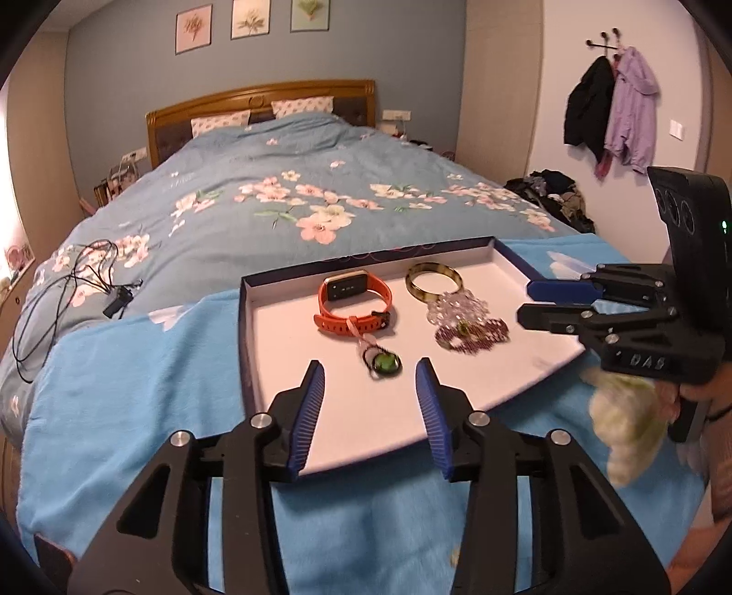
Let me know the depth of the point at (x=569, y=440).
Approximately 5.9 cm.
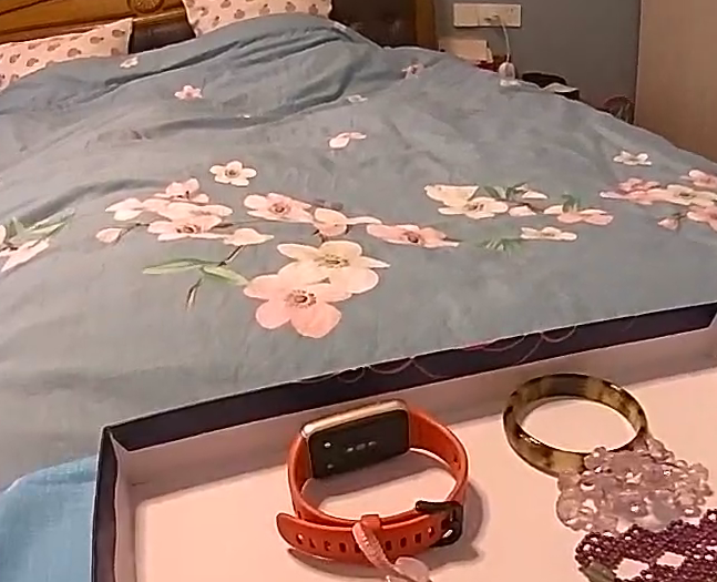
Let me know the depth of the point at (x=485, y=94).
Approximately 140.2 cm.
